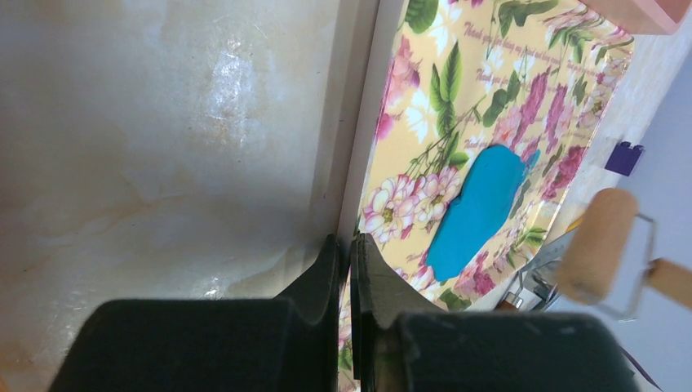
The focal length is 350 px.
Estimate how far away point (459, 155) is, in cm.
18.9
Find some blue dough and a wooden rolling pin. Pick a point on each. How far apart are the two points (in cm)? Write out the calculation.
Blue dough: at (476, 214), depth ≈ 23.7 cm
Wooden rolling pin: at (587, 269), depth ≈ 21.9 cm
Gap across the image ≈ 7.2 cm
Depth gap = 23.7 - 21.9 = 1.8 cm
Distance = √(gap across the image² + depth gap²) = √(7.2² + 1.8²) = 7.4 cm
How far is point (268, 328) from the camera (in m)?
0.032
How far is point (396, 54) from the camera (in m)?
0.127
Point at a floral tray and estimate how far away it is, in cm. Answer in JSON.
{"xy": [507, 67], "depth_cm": 18.3}
